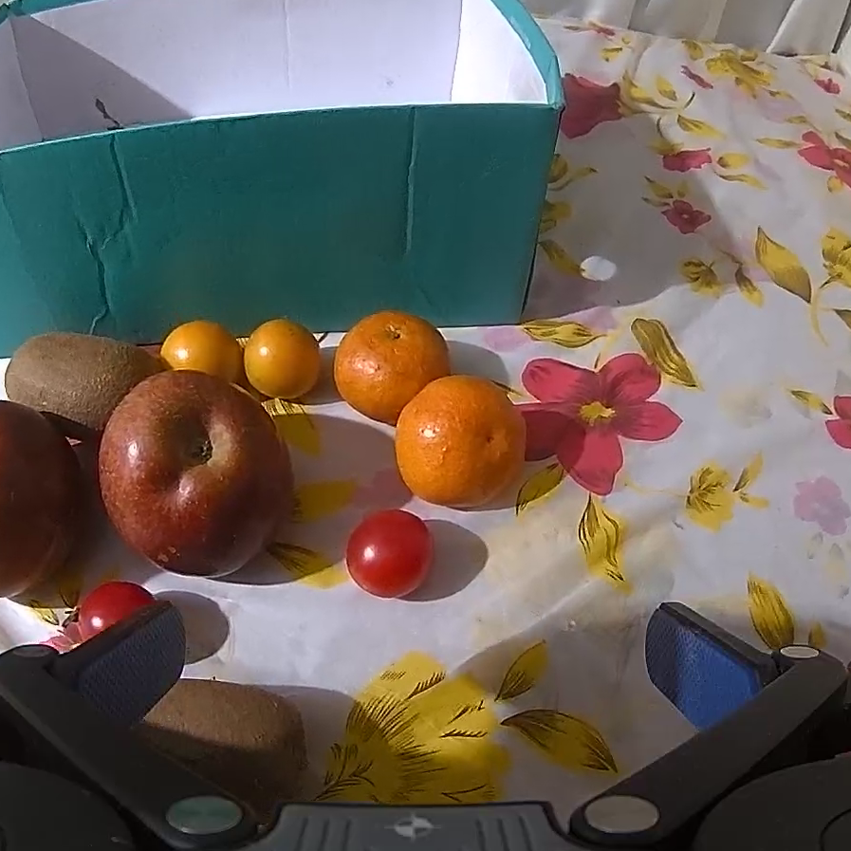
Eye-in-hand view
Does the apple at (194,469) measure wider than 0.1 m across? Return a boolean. false
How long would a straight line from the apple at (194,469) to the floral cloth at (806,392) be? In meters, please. 0.28 m
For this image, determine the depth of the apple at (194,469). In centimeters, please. 21 cm
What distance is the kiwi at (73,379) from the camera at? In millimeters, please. 242 mm
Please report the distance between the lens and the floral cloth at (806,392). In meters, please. 0.31 m
